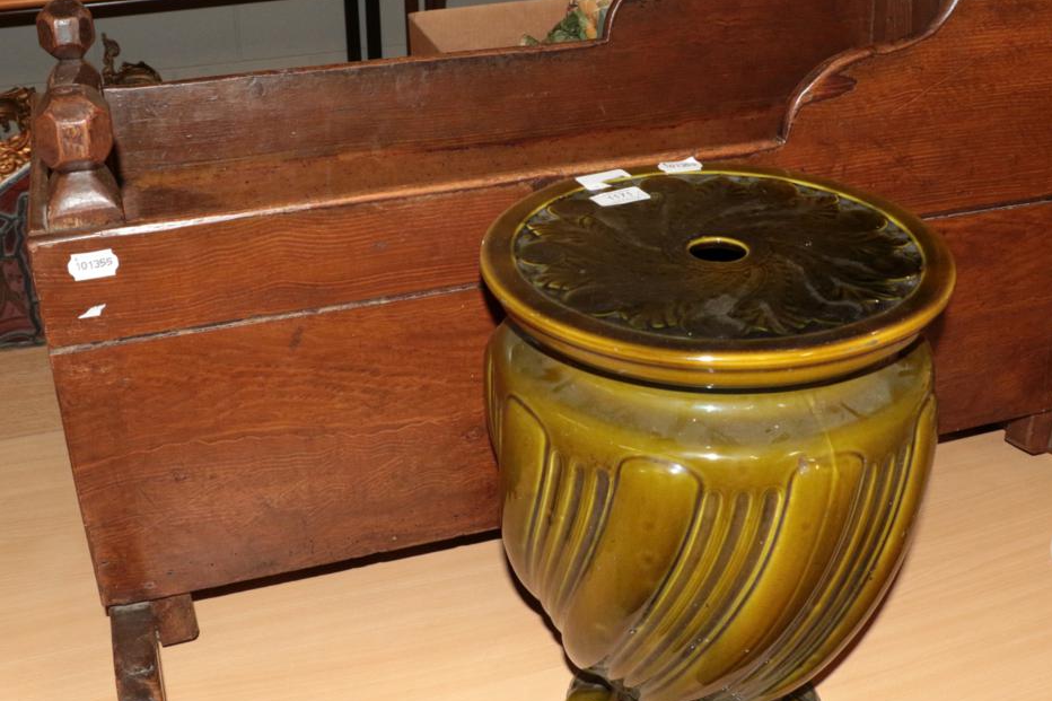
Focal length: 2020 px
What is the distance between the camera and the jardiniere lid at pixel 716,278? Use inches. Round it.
About 58 in from the camera.
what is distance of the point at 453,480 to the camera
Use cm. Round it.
Maybe 176 cm.
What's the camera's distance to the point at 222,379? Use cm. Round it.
164 cm from the camera.
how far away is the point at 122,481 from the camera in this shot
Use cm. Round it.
Maybe 164 cm.
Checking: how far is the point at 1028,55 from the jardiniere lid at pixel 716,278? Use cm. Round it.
They're about 50 cm apart.
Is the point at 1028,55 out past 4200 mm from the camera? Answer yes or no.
no
